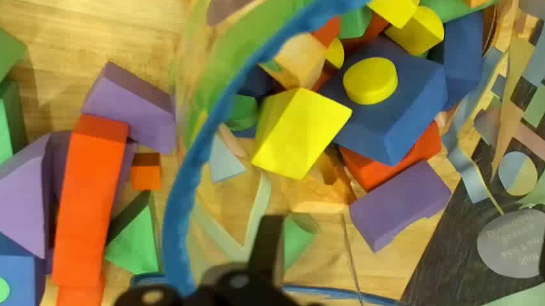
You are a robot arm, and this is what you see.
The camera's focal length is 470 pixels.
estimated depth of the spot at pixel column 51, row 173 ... 39 centimetres.
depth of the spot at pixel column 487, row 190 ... 40 centimetres.
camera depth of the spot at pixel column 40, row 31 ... 39 centimetres.
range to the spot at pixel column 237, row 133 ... 35 centimetres.
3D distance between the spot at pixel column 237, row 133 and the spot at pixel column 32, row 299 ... 24 centimetres.
